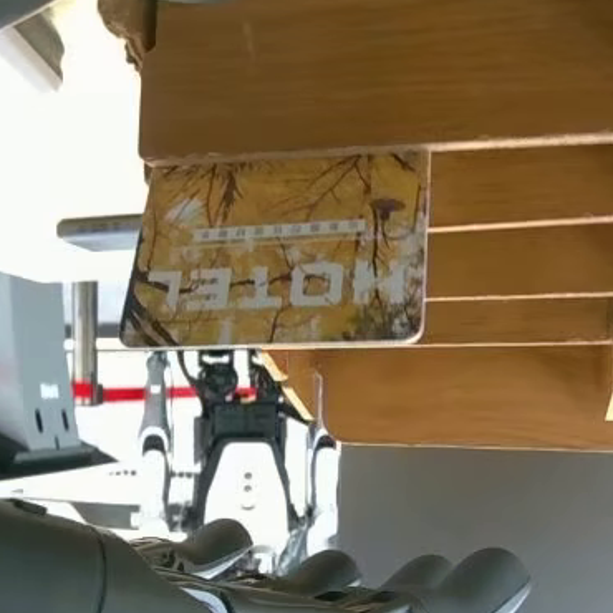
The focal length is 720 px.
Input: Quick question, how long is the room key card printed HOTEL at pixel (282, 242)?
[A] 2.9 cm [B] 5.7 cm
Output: B
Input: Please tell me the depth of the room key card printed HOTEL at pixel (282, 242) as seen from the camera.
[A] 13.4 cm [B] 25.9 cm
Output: A
